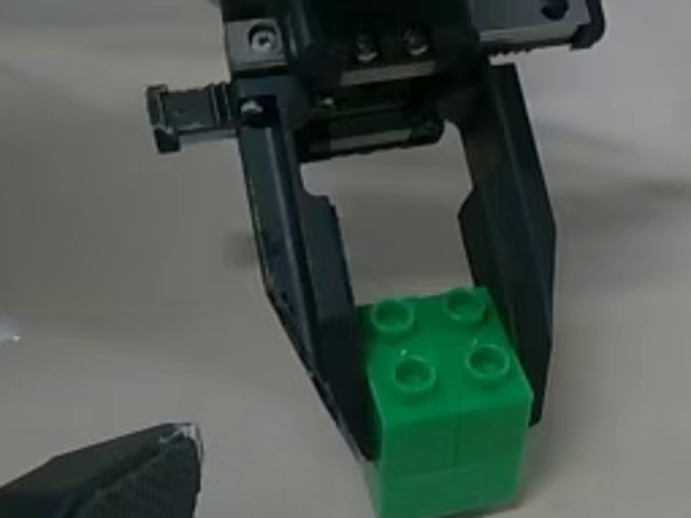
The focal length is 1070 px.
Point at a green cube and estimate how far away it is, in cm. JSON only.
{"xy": [448, 386], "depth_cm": 19.9}
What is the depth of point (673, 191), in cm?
28.4
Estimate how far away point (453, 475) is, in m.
0.211
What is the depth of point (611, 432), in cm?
23.8
